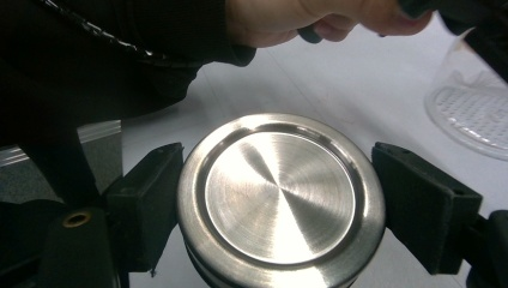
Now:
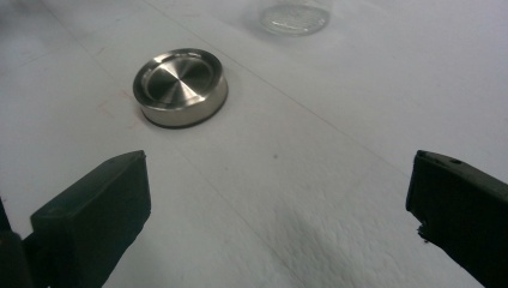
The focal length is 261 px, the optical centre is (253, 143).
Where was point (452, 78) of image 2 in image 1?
out of view
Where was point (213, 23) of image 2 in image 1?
[371, 140]
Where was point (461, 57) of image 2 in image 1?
out of view
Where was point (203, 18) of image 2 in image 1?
[358, 129]
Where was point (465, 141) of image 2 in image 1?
out of view
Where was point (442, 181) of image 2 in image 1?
on the gripper
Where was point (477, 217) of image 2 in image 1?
on the gripper
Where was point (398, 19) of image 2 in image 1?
out of view
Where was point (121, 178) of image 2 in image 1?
on the gripper
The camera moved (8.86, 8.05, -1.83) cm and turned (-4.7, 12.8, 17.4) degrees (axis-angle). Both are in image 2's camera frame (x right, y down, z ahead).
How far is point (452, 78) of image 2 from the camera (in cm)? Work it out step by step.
Same point in image 1: out of view, so can't triangulate
Estimated depth ≈ 21.1 cm
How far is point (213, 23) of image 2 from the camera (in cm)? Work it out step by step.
Same point in image 1: (371, 140)
Lens distortion: small
Without the rotation = (371, 140) rotated by (4.7, -12.8, -17.4) degrees = (299, 95)
Disparity in x = 299 - 213 = 86 px
Pixels from centre = 299 - 253 = 46 px
Depth = (focal length * move right - pixels from centre * move ahead) / disparity = (261 * 8.86 - 46 * (-1.83)) / 86 = (2312.46 - (-84.18)) / 86 = 2396.64 / 86 = 27.9 cm
